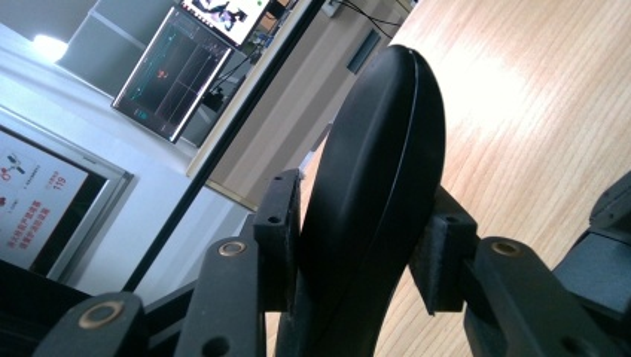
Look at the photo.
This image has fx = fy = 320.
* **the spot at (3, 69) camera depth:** 4 feet
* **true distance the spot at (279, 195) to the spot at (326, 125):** 5 feet
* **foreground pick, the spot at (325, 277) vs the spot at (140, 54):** the spot at (325, 277)
